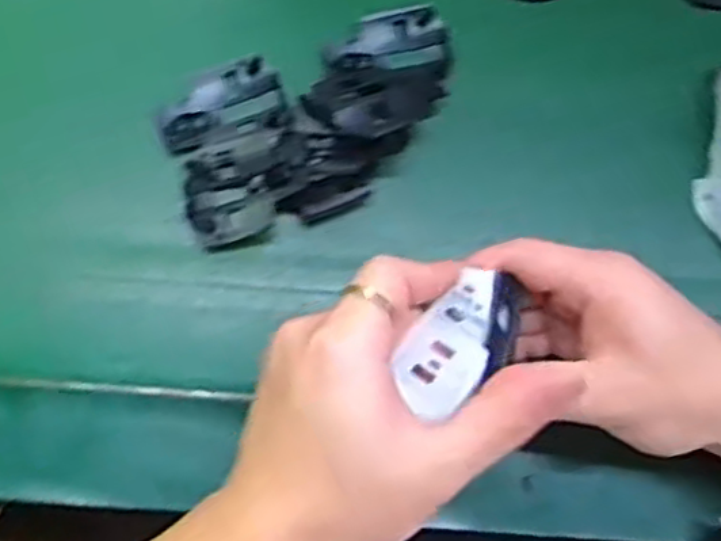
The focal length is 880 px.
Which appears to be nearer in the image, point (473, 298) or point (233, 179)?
point (473, 298)

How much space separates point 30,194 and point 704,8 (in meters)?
0.398

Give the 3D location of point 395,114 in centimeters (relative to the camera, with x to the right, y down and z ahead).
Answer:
(1.7, -7.8, 43.2)

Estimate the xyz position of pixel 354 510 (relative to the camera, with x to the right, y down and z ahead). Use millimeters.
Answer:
(-3, 84, 319)

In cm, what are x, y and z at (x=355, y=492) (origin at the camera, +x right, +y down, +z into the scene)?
(-0.3, 7.8, 31.9)

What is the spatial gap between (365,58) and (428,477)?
233 millimetres

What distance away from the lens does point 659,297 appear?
37.2cm

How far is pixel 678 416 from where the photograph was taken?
36.5 cm

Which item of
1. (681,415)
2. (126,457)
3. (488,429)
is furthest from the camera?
(126,457)

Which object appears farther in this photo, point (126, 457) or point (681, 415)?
point (126, 457)

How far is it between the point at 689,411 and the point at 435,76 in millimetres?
200

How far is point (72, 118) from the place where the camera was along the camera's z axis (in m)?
0.507

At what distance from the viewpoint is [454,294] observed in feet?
1.227

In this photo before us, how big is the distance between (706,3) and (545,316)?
8.20 inches

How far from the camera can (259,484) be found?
324 millimetres

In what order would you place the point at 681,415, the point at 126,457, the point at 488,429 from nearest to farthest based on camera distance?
the point at 488,429
the point at 681,415
the point at 126,457

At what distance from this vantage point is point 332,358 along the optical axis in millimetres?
318

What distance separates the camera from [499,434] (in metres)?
0.322

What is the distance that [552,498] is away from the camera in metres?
0.431

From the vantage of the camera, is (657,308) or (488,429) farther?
(657,308)

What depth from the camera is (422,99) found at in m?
0.436

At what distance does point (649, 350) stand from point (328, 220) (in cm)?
16.7

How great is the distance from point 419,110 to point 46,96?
228mm
